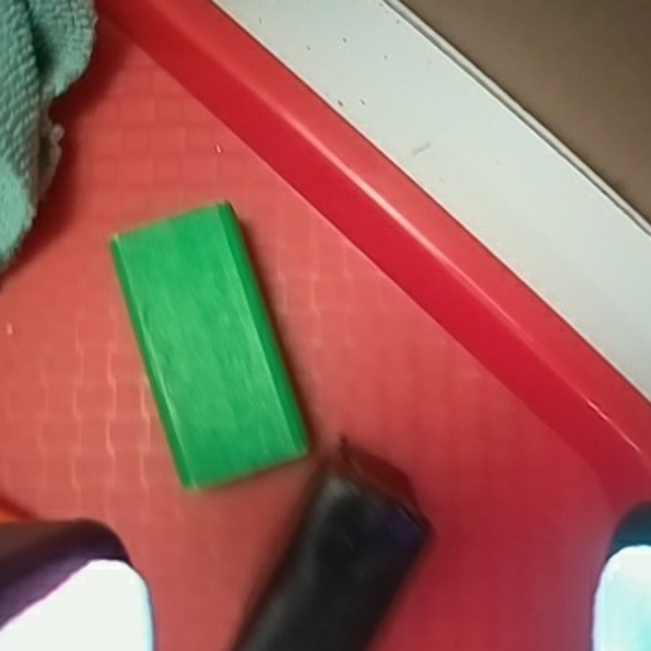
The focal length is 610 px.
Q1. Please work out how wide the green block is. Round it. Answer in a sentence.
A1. The physical width of the green block comes out to 3 cm.

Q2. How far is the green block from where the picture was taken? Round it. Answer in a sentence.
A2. From the viewpoint of this photo, the green block is 13 cm away.

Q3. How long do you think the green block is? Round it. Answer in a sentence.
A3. The length of the green block is about 6 cm.

